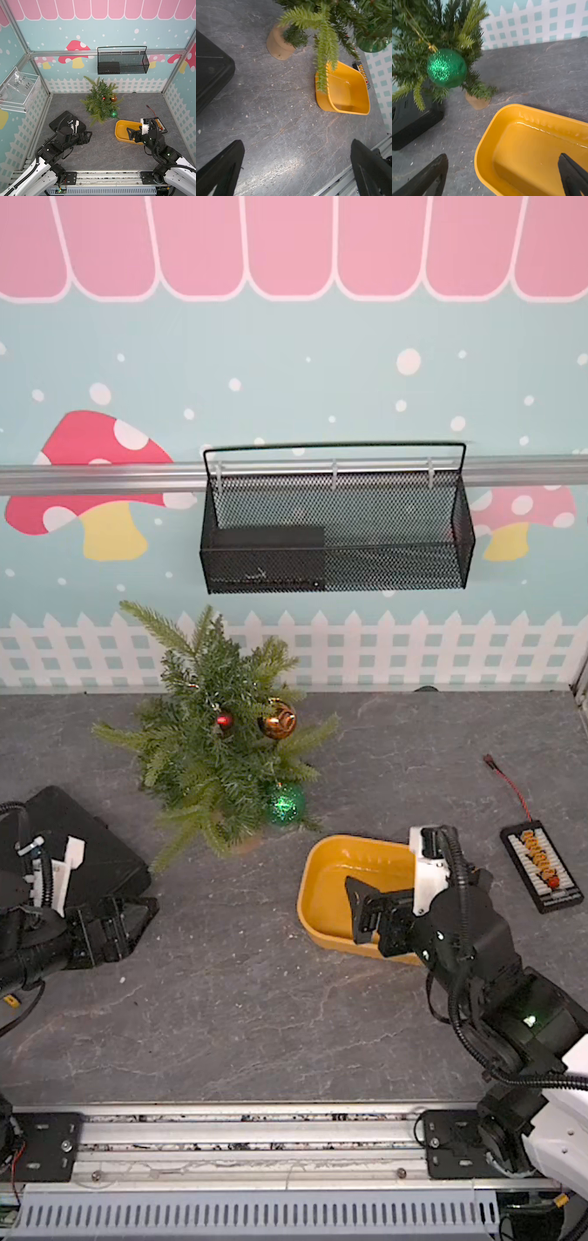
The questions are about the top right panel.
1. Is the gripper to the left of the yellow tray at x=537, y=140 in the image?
Yep.
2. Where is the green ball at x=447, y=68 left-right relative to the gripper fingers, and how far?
Should be 90 mm to the left.
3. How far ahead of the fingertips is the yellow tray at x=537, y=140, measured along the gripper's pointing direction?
I'd say 142 mm.
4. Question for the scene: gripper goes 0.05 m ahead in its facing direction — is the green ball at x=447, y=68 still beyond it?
Yep.
